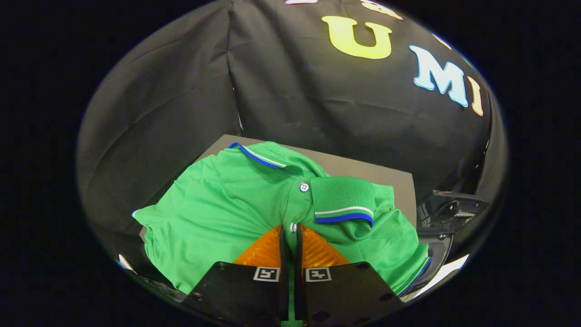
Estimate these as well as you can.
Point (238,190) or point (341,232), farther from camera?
Point (238,190)
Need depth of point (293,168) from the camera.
17.8cm
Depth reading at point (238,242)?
13.4cm
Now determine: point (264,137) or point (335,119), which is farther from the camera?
Point (264,137)
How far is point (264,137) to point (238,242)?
76.8cm
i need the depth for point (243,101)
63.7cm
